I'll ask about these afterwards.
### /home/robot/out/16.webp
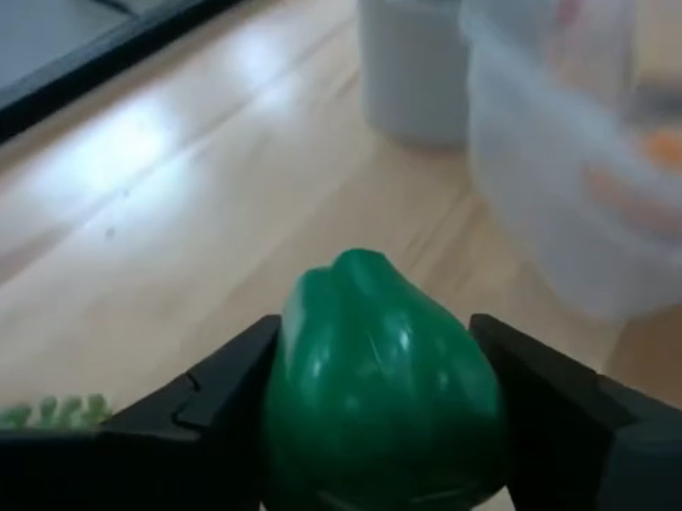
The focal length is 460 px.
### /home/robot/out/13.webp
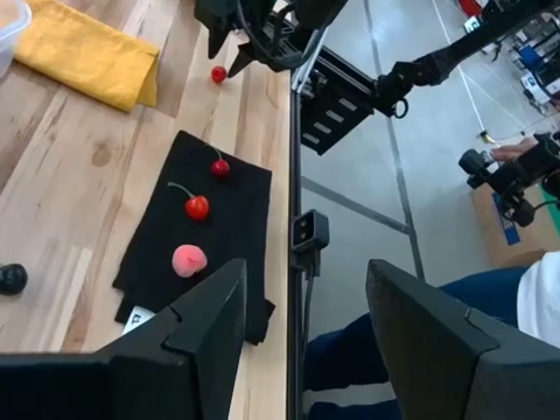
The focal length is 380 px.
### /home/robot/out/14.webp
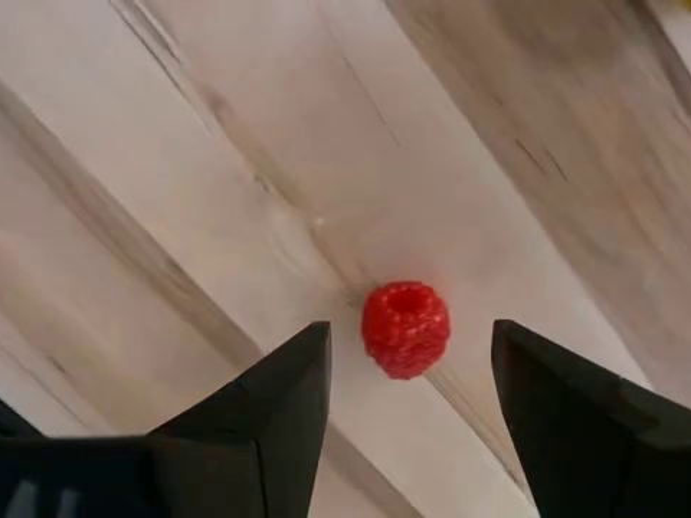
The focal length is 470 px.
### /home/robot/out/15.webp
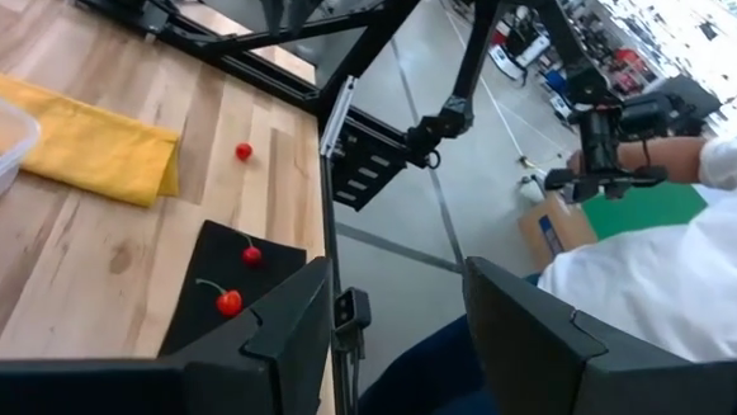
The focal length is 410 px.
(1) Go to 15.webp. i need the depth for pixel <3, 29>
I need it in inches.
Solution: 19.3 inches.
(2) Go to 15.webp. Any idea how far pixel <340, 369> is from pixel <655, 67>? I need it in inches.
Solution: 223.9 inches.
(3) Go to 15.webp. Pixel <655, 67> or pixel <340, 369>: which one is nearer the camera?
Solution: Pixel <340, 369>.
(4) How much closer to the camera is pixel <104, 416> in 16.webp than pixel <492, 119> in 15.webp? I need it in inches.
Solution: 181.8 inches.
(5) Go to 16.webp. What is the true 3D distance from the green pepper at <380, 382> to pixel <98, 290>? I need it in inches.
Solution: 6.9 inches.
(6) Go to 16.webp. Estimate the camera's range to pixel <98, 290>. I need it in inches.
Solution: 8.1 inches.
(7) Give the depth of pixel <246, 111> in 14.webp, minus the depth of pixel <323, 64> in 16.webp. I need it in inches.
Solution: -7.3 inches.
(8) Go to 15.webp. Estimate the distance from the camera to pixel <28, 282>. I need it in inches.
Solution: 14.1 inches.
